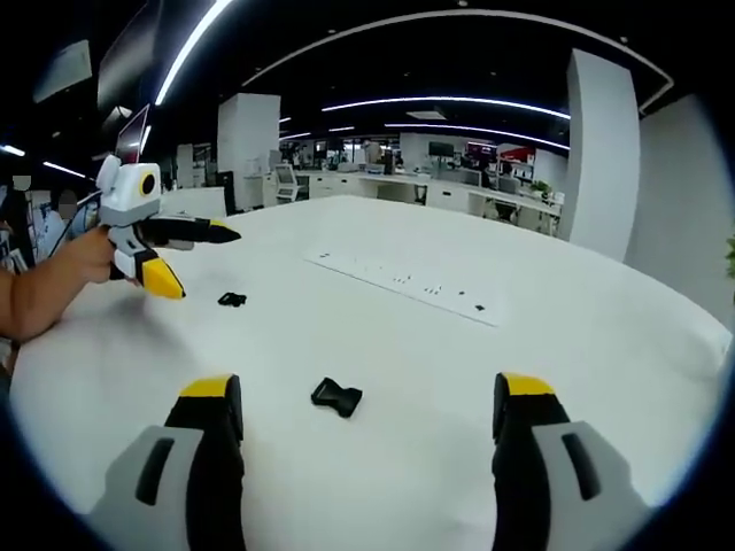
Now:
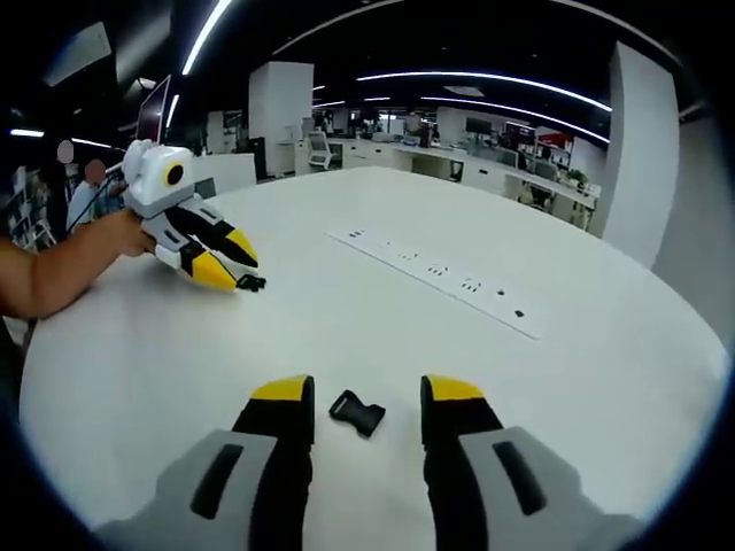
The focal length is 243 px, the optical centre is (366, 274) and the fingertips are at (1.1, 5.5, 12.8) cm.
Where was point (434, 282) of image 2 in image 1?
[398, 289]
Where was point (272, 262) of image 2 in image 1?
[250, 282]
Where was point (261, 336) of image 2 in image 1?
[243, 343]
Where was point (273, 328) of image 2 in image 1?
[254, 336]
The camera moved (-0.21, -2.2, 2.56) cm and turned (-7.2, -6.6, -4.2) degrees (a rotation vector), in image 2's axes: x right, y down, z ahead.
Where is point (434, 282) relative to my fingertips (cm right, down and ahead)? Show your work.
In image 1: (398, 289)
Lens distortion: small
Corrected for the turn = (398, 289) rotated by (7.2, 6.6, 4.2) degrees = (427, 262)
Parallax in y = 262 − 282 = -20 px
Pixels from centre = 262 − 274 = -12 px
Depth = (focal length × move down − pixels from centre × move ahead) ÷ parallax = (243 × (-2.2) − (-12) × 2.56) ÷ (-20) = (-534.6 − (-30.72)) ÷ (-20) = -503.88 ÷ (-20) = 25.2 cm
Right of the camera ≈ 7.3 cm
Down from the camera ≈ 0.9 cm
From the fingertips = (right, down, depth) − fingertips = (7.3, 0.9, 25.2) − (1.1, 5.5, 12.8) = (6.2, -4.6, 12.4) cm
Would closing now pinch that exact spot? no
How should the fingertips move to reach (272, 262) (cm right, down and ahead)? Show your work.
In image 1: (250, 282)
Lens distortion: small
Corrected for the turn = (250, 282) rotated by (7.2, 6.6, 4.2) degrees = (283, 245)
Parallax in y = 245 − 262 = -17 px
Pixels from centre = 245 − 274 = -29 px
Depth = (focal length × move down − pixels from centre × move ahead) ÷ parallax = (243 × (-2.2) − (-29) × 2.56) ÷ (-17) = (-534.6 − (-74.24)) ÷ (-17) = -460.36 ÷ (-17) = 27.1 cm
Right of the camera ≈ -11.0 cm
Down from the camera ≈ -1.5 cm
From the fingertips = (right, down, depth) − fingertips = (-11.0, -1.5, 27.1) − (1.1, 5.5, 12.8) = (-12.1, -7.0, 14.3) cm
Would closing now pinch that exact spot? no
